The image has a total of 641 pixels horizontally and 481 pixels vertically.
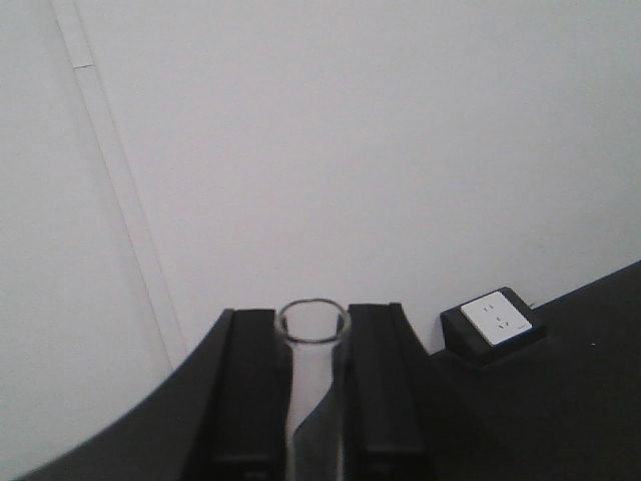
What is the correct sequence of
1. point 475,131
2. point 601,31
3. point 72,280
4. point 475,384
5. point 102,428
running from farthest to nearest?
point 601,31, point 475,131, point 475,384, point 102,428, point 72,280

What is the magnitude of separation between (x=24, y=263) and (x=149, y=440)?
2.065ft

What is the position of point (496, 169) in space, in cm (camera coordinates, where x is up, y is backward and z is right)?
(8.5, -86.4, 32.3)

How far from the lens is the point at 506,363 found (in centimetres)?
79.6

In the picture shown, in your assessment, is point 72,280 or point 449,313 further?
point 449,313

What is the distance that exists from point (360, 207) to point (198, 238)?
253 mm

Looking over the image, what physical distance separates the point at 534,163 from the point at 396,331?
0.886 meters

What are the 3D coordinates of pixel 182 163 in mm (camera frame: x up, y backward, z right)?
(74, -665, -171)

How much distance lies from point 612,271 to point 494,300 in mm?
326

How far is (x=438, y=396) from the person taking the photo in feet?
0.284

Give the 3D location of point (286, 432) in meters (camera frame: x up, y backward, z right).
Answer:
(-0.037, -0.086, -0.004)

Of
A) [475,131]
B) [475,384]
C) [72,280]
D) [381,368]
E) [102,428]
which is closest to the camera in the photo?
[381,368]

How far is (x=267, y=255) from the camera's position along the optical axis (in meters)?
0.728

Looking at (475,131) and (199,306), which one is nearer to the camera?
(199,306)

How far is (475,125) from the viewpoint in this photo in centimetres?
83.6

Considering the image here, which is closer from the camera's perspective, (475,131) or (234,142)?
(234,142)

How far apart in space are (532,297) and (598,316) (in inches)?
4.34

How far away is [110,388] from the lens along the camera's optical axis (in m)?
0.669

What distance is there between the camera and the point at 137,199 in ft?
2.130

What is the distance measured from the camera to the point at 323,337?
0.355ft

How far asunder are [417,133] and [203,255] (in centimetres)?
38.5

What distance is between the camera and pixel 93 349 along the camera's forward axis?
0.654 metres

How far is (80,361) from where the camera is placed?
2.133 ft
